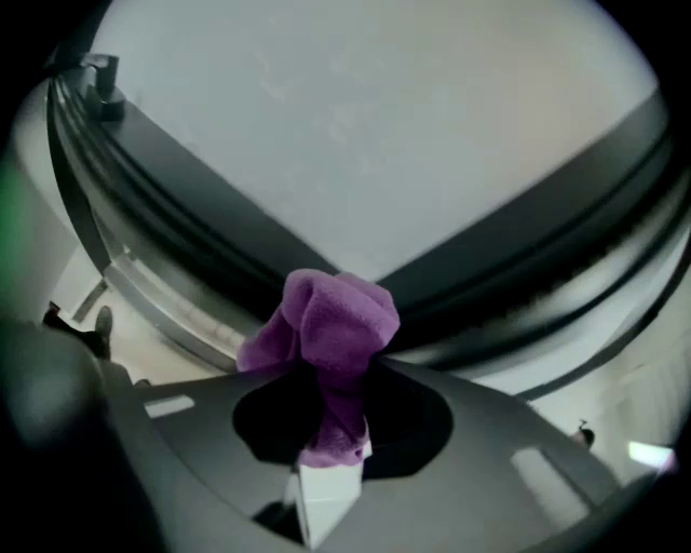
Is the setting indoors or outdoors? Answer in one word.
Indoors
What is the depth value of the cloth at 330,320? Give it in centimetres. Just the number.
8.5
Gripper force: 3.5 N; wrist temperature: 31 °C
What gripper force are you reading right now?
My gripper force reading is 3.5 N.
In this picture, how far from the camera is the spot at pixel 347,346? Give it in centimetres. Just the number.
8.4
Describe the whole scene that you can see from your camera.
A wide, fisheye view shows a purple cloth at the gripper, in front of a pale, smooth surface with dark edges that meet at a corner. Dark grey gripper parts fill the lower part of the view. A light floor is visible at the sides, with what looks like a person's dark shoe on the left.
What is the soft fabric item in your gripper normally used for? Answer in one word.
Cleaning
